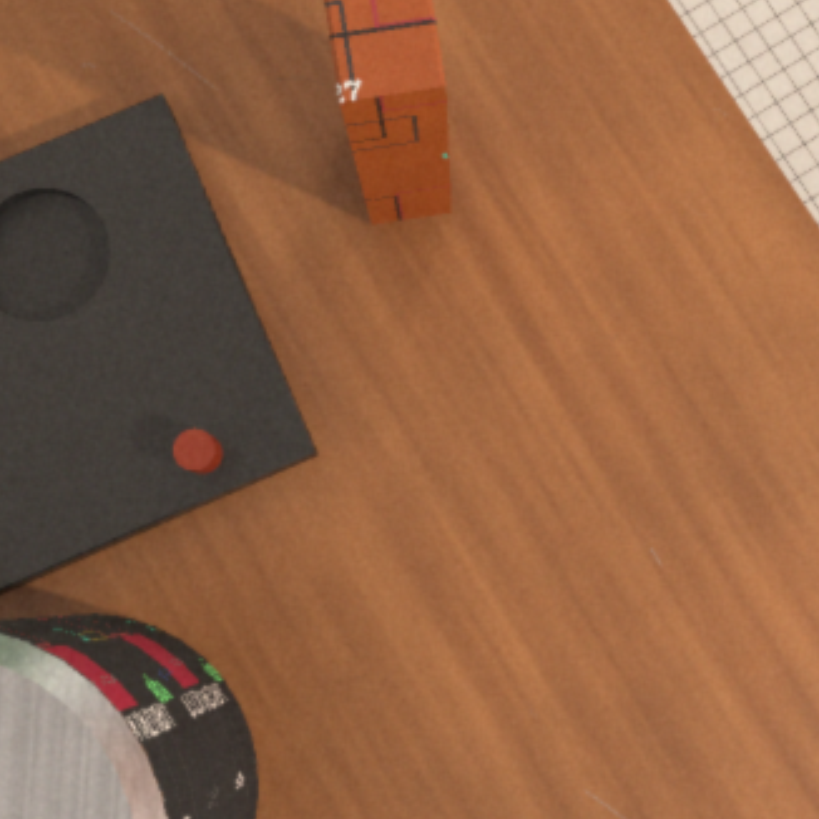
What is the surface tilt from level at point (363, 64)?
about 0 degrees
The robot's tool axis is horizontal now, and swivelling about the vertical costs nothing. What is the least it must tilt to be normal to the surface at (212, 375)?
about 90 degrees
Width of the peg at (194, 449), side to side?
about 9 millimeters
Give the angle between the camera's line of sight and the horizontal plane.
about 83 degrees
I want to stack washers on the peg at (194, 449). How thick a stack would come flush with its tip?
about 11 millimeters
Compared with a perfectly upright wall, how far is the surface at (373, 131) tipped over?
about 0 degrees
